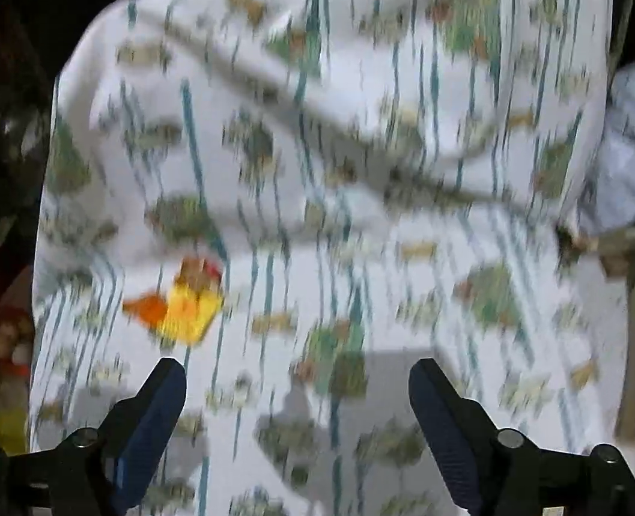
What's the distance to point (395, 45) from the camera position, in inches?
About 10.4 in from the camera.

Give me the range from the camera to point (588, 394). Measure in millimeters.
246 mm.

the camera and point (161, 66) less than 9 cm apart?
no

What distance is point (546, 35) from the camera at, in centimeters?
I'd say 24.3 cm.

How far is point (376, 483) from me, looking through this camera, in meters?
About 0.235 m from the camera.

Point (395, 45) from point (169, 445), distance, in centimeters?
They're about 38.1 cm apart.

